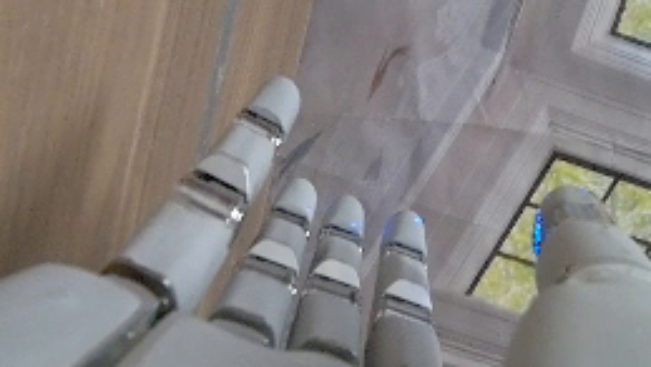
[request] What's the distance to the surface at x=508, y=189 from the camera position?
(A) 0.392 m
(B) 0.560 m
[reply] (B) 0.560 m
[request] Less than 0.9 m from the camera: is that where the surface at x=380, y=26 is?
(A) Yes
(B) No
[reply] (A) Yes
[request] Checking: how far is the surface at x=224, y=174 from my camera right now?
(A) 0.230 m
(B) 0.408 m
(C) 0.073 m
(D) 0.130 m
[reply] (D) 0.130 m
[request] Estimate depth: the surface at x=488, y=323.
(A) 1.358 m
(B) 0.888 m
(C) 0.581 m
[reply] (C) 0.581 m
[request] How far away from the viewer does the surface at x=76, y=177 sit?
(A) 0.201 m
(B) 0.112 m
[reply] (A) 0.201 m
